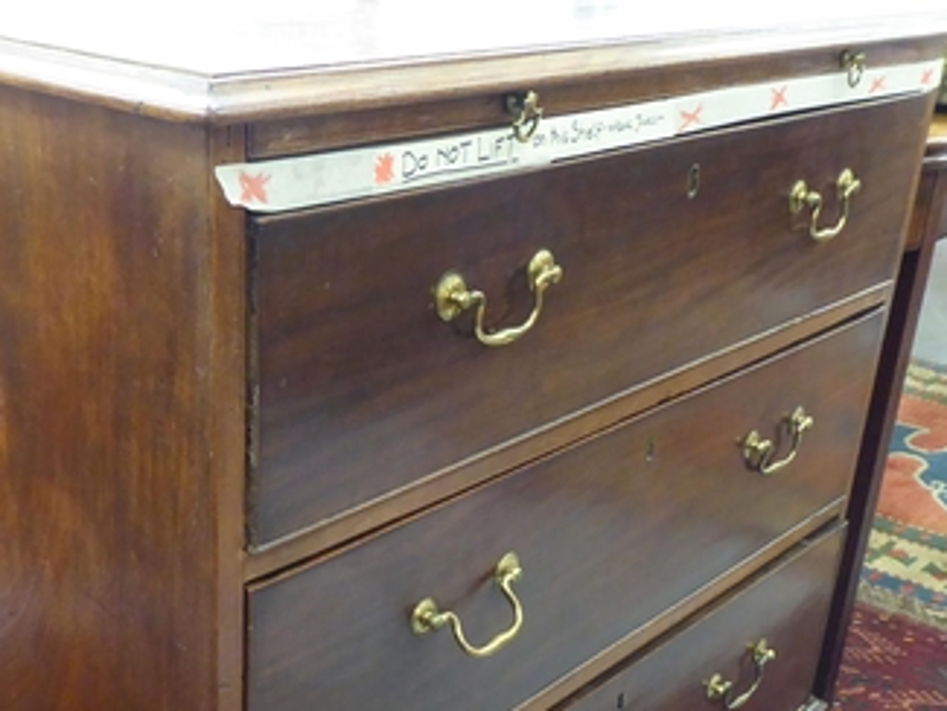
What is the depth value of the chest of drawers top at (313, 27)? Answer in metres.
1.360

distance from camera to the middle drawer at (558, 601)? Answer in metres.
1.614

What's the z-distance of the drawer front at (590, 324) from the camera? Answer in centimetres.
149.8

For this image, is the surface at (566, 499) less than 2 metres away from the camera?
Yep.

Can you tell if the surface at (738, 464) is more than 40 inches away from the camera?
Yep.

